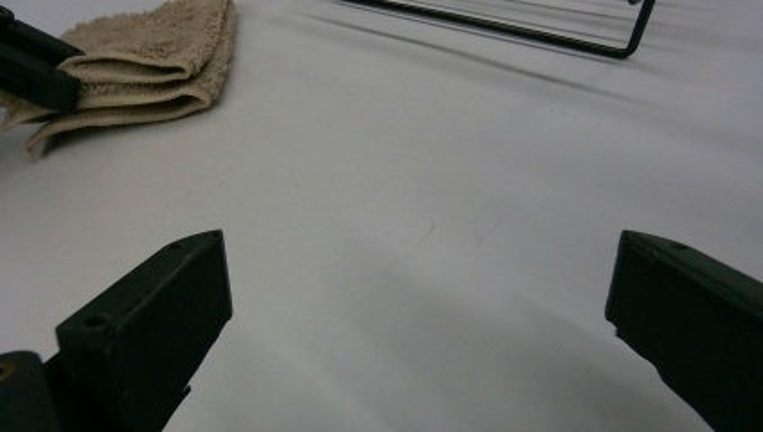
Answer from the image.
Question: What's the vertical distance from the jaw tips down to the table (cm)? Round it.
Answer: 3

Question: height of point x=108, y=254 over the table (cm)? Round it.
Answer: 0

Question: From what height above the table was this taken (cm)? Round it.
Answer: 13

